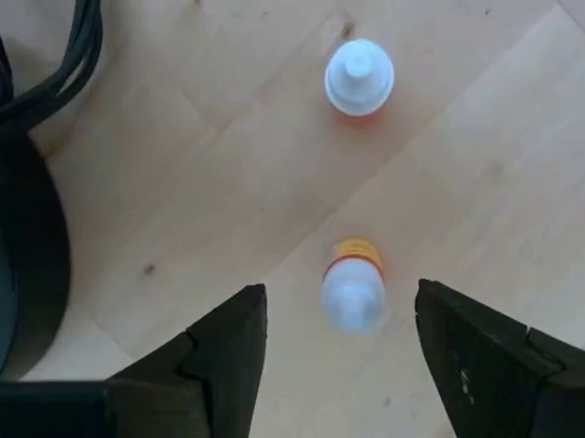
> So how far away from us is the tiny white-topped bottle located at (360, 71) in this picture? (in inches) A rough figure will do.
3in
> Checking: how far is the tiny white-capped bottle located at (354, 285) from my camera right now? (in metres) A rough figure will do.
0.10m
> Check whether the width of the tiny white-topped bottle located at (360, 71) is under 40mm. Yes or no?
yes
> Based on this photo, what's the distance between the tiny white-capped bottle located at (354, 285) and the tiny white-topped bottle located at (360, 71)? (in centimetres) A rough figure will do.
5cm
